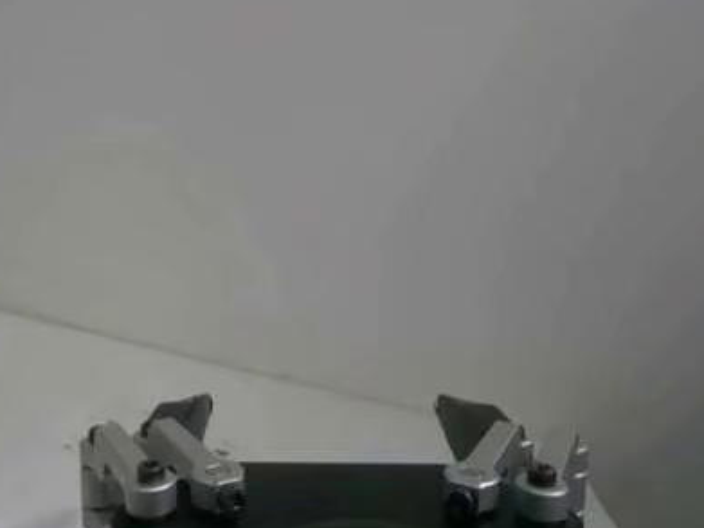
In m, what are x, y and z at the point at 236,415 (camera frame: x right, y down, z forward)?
(-0.095, 0.123, 0.473)

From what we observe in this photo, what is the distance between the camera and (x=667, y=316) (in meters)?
0.537

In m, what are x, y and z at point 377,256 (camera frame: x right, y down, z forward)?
(0.021, -0.007, 0.541)

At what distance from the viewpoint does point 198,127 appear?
1.737 feet

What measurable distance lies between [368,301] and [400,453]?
0.140 meters

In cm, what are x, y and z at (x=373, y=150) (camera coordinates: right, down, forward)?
(1.8, -10.0, 52.5)

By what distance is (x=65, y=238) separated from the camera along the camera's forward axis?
1.822 feet

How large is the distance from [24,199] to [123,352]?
18.1cm

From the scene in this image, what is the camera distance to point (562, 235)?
52.9cm

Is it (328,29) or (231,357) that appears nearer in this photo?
(328,29)

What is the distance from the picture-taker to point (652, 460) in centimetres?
56.2

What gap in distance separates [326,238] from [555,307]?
0.697 feet

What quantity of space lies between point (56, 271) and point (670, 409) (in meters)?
0.591

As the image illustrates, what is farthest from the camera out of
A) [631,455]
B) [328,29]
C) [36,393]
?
[631,455]

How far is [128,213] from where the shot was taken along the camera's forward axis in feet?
1.796

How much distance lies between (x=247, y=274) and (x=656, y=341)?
0.370 meters

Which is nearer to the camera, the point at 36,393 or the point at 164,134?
the point at 36,393

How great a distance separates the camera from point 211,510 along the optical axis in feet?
0.426

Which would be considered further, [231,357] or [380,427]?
[231,357]

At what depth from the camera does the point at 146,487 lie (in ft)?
0.419

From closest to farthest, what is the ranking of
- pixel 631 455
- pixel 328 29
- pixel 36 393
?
1. pixel 36 393
2. pixel 328 29
3. pixel 631 455

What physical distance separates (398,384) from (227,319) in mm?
174

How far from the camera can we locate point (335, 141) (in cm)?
52.5
